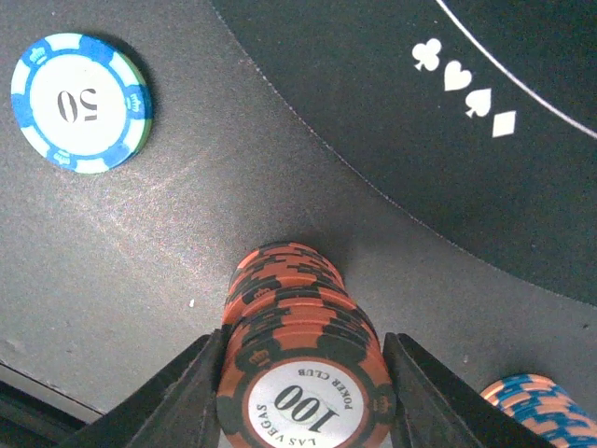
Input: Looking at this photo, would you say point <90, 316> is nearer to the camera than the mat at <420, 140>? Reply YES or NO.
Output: NO
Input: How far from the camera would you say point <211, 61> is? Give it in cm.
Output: I'd say 11.0 cm.
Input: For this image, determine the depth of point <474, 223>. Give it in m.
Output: The camera is 0.122 m from point <474, 223>.
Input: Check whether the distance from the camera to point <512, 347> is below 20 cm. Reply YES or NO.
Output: YES
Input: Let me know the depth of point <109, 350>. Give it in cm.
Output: Roughly 14.0 cm.
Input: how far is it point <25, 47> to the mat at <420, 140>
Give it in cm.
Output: Roughly 12.5 cm.
